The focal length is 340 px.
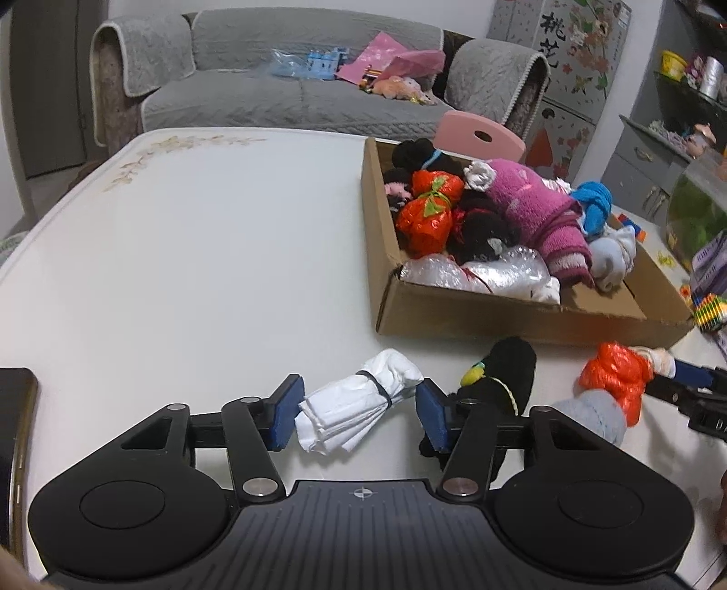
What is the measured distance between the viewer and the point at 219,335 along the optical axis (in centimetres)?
18.1

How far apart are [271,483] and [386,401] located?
88 millimetres

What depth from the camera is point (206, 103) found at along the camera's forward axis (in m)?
0.86

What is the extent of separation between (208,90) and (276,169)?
92.4cm

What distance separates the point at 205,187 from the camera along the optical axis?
11.55 inches

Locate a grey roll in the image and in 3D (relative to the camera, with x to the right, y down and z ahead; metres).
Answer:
(591,415), at (0.117, 0.055, 0.139)

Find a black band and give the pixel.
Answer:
(376, 384)

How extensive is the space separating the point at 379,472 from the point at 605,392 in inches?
5.43

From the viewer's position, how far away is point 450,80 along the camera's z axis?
1181mm

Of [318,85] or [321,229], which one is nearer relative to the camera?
[321,229]

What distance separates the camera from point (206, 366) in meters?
0.17

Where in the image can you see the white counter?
[205,272]

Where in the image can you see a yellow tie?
(473, 374)

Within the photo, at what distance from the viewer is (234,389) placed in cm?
16.0

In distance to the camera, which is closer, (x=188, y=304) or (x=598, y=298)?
(x=188, y=304)

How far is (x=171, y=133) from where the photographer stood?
1.307ft

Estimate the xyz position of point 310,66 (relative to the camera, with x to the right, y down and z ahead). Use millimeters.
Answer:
(-205, -967, 1097)

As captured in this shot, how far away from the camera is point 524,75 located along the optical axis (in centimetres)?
80.2

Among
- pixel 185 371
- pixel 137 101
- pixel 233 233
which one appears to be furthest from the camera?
pixel 137 101

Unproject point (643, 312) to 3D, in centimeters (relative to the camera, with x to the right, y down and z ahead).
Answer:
(30.7, 0.4, 27.7)

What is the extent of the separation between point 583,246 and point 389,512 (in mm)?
256
